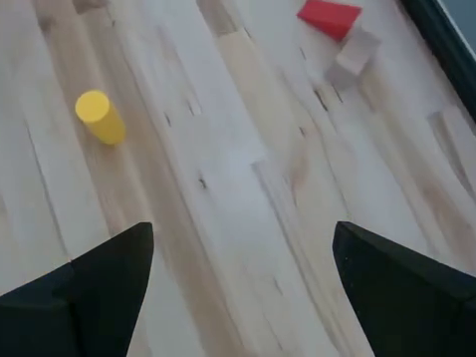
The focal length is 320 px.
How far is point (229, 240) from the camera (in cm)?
31.5
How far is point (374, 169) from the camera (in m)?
0.335
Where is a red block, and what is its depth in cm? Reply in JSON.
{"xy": [333, 16], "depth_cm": 35.2}
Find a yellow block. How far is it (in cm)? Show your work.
Position in the image: (96, 111)
Edges: (88, 127), (115, 108)
Size in pixels = √((115 - 88)² + (127 - 108)²) = 33 px
Physical size ≈ 2.9 cm
Depth = focal length · physical size / size in pixels = 320 · 2.9 / 33 = 28.1 cm
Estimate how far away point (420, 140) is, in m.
0.344
